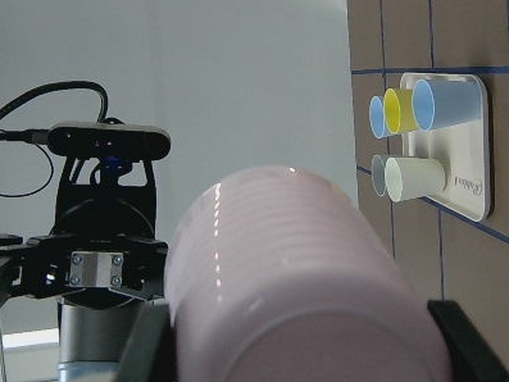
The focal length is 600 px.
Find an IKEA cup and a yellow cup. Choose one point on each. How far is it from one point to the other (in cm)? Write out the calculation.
IKEA cup: at (413, 177), depth ≈ 99.5 cm
Yellow cup: at (399, 113), depth ≈ 97.6 cm
Gap across the image ≈ 11.0 cm
Depth gap = 99.5 - 97.6 = 1.9 cm
Distance = sqrt(gap across the image^2 + depth gap^2) = sqrt(11.0^2 + 1.9^2) = 11.2 cm
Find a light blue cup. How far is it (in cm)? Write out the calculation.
Location: (441, 103)
Opposite edges: (413, 105), (481, 105)
Apparent span = 481 - 413 = 68 px
Real span ≈ 9.4 cm
Depth = focal length * real span / apparent span = 600 * 9.4 / 68 = 82.9 cm
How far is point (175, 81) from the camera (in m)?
2.222
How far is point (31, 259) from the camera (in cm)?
34.5
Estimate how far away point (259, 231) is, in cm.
14.2
